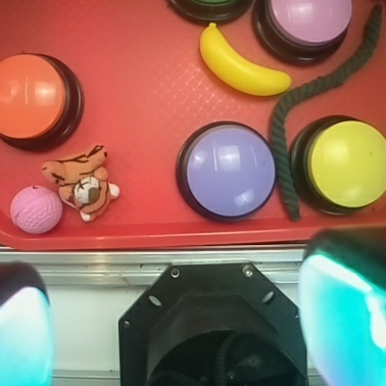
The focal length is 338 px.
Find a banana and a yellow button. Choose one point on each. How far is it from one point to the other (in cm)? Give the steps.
Banana: at (240, 65), depth ≈ 28.3 cm
Yellow button: at (348, 161), depth ≈ 26.8 cm
Gap across the image ≈ 11.8 cm
Depth gap = 28.3 - 26.8 = 1.5 cm
Total distance = √(gap across the image² + depth gap²) = √(11.8² + 1.5²) = 11.9 cm
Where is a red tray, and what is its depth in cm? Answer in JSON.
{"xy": [126, 15], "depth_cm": 30.6}
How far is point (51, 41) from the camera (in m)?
0.304
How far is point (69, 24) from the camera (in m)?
0.305
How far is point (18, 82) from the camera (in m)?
0.270
